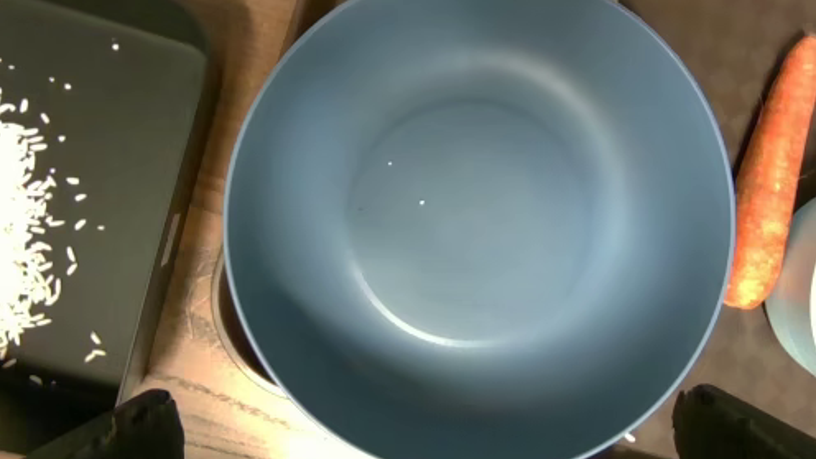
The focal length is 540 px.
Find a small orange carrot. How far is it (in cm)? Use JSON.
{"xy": [767, 185], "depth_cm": 24.4}
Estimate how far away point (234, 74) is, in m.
0.24
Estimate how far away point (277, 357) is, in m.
0.21
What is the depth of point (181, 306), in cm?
24.6
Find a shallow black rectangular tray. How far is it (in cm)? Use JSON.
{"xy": [130, 112], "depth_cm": 23.8}
